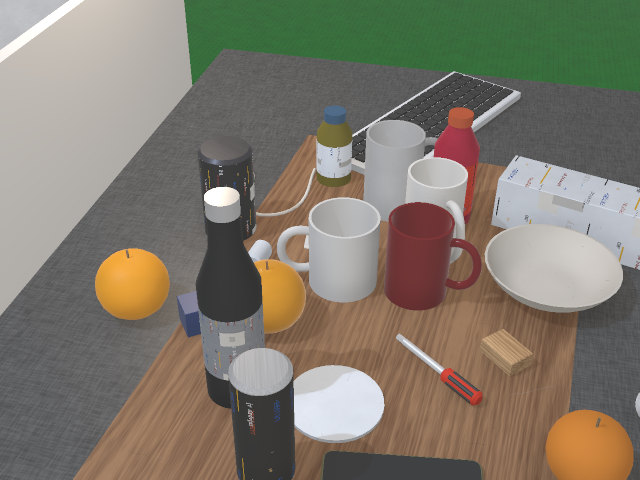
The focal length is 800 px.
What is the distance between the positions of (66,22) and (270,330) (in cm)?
54.4

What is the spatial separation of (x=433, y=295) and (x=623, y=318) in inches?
8.47

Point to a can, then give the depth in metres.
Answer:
(231, 171), 0.944 metres

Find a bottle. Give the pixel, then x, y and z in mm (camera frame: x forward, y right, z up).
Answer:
(334, 148), at (1080, 20, 123)

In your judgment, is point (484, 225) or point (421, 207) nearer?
point (421, 207)

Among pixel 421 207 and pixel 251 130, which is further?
pixel 251 130

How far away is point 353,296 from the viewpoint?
91.8 cm

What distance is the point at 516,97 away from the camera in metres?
1.32

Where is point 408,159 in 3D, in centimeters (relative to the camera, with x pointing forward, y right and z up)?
(99.8, 11.0, 10.0)

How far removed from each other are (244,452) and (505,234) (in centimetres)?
44.9

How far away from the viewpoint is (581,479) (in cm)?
68.0

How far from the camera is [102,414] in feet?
2.58

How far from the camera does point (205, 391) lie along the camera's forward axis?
81.0 cm

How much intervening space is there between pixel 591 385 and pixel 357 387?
9.44 inches

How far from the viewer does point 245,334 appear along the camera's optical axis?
2.421ft

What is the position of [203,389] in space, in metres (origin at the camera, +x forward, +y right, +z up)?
(0.812, -0.118, -0.151)

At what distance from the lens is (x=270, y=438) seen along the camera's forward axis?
66.6 centimetres

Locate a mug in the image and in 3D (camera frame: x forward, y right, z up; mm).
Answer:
(391, 162), at (998, 89, 96)

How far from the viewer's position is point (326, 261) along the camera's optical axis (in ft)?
2.93

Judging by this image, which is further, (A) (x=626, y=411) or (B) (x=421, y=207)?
(B) (x=421, y=207)
